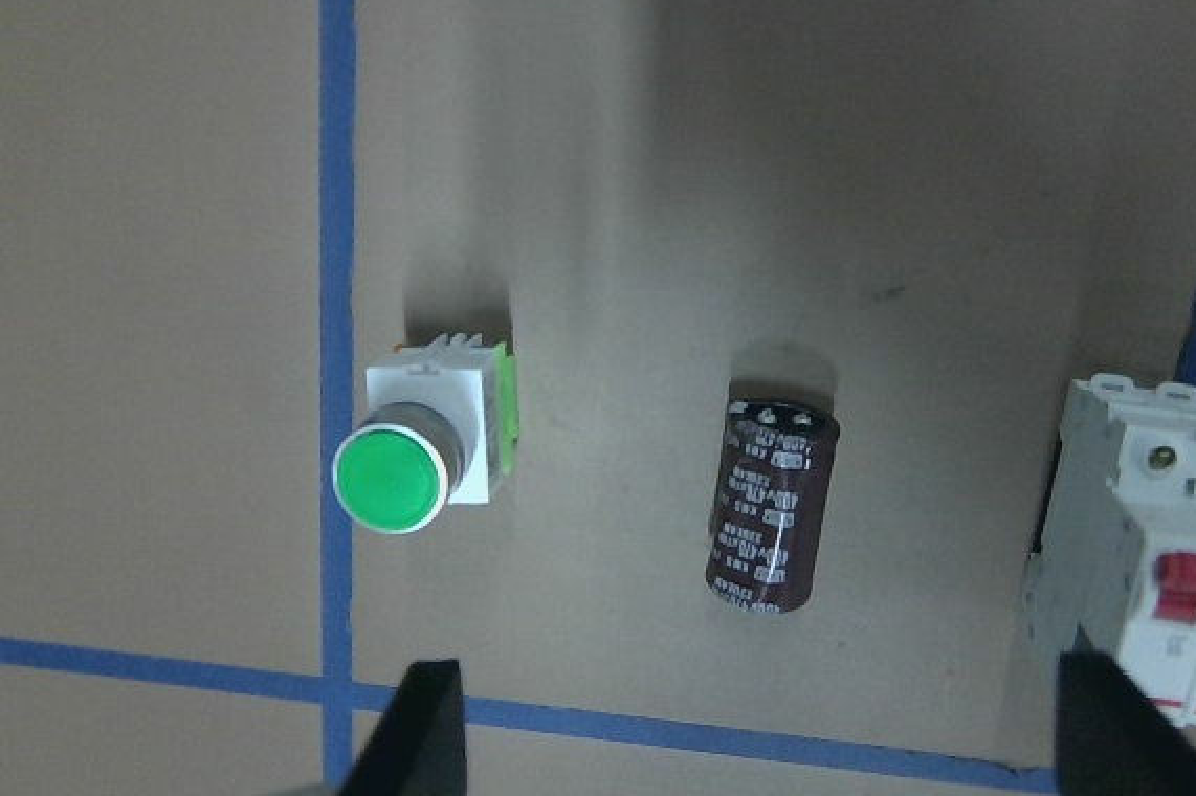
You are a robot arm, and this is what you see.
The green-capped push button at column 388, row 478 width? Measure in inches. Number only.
1.0
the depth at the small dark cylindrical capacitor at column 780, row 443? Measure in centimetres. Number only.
25.1
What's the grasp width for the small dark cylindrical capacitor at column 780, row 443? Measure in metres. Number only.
0.029
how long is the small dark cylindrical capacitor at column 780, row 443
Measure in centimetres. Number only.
5.8
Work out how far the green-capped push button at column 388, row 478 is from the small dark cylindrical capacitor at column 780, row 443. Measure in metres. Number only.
0.097
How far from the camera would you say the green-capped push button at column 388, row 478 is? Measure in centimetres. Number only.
22.5
